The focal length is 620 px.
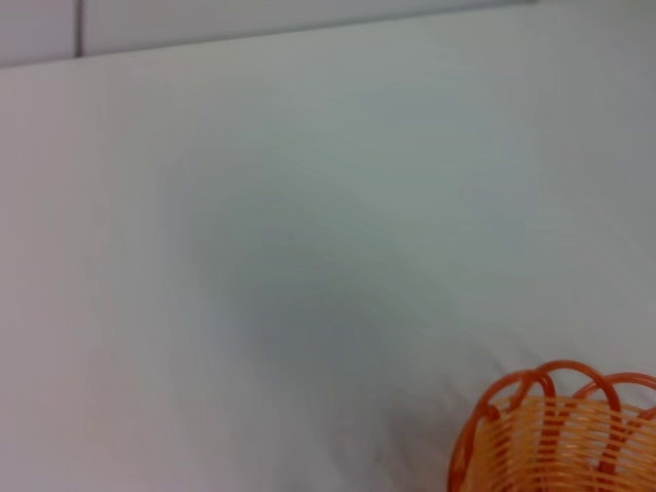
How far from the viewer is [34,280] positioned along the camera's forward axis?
0.263 m

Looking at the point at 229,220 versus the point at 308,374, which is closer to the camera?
the point at 308,374

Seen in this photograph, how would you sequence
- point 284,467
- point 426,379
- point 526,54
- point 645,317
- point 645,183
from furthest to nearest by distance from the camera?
point 526,54
point 645,183
point 645,317
point 426,379
point 284,467

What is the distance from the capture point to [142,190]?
0.309 m

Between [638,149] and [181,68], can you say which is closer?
[181,68]

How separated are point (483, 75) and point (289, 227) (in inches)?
9.29

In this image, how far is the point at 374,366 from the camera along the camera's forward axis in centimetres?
28.0

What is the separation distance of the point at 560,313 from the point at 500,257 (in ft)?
0.138

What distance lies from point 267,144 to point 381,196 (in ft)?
0.235

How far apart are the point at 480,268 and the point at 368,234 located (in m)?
0.063

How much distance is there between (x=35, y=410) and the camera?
0.756 ft

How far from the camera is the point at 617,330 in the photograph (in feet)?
1.097

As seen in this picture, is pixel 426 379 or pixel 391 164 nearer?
pixel 426 379

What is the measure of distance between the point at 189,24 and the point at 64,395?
9.85 inches

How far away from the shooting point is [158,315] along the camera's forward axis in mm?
267

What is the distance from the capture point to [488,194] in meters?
0.380

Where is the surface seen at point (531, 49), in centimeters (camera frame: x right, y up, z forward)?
(17.3, 16.4, 51.8)

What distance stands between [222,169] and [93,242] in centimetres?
8.1

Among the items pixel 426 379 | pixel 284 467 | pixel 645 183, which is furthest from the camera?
pixel 645 183

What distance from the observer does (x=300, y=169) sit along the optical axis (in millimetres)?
349

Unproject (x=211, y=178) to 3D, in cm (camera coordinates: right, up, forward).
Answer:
(-5.7, 3.7, 32.6)

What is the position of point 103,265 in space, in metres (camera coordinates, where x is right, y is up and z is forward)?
(-0.096, -0.008, 0.276)

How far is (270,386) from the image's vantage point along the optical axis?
0.259 metres
